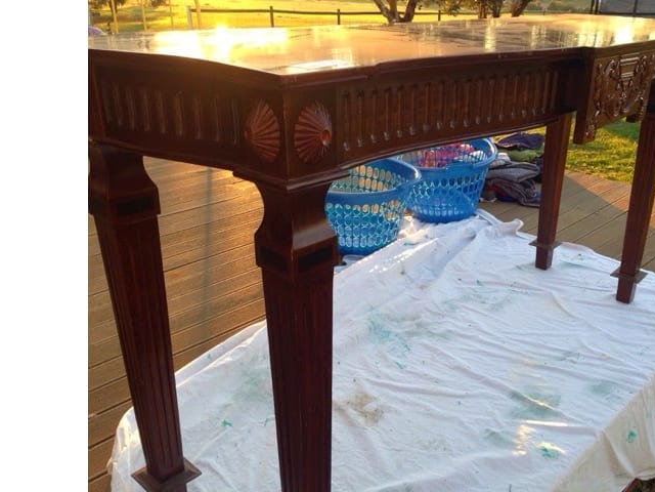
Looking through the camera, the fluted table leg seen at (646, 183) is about 8.2 feet away.
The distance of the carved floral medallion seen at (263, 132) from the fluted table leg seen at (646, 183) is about 4.8 feet.
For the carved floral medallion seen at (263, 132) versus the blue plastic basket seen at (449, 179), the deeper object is the blue plastic basket.
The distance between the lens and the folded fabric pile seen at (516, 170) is 12.3 feet.
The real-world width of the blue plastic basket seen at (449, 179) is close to 1.4 feet.
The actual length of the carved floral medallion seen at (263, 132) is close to 0.3 feet.
